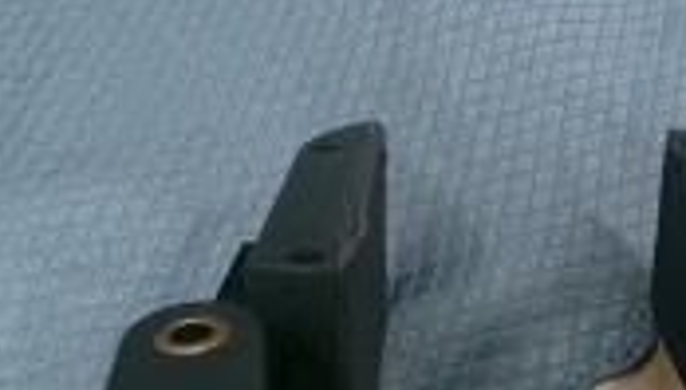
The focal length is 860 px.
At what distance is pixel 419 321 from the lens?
108 millimetres

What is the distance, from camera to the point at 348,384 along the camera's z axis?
0.073 m

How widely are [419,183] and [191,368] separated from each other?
0.191 feet

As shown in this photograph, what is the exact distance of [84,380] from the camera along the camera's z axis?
0.108 m

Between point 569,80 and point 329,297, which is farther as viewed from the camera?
point 569,80

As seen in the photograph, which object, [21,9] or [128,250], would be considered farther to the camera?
[21,9]

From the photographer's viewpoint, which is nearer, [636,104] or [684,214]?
[684,214]

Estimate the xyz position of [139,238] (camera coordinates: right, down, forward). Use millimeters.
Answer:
(-26, 6, 118)

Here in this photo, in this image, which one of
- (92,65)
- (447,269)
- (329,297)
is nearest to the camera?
(329,297)

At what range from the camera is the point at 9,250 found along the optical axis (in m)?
0.119

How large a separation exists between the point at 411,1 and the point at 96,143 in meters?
0.051

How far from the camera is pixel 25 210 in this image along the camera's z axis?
0.397 feet

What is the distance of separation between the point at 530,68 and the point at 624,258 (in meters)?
0.032

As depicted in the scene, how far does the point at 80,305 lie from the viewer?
114 millimetres

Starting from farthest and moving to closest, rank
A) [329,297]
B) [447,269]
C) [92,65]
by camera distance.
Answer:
[92,65] > [447,269] > [329,297]

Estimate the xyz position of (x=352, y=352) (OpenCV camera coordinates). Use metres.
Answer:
(0.001, 0.013, 0.074)

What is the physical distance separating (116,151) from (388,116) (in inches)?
1.50

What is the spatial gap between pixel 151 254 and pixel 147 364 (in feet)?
0.168

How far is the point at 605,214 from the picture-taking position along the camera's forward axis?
11.2 cm

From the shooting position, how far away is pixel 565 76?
0.405ft

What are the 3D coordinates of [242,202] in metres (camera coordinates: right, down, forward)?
(-0.013, 0.001, 0.118)

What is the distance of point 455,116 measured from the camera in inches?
4.80
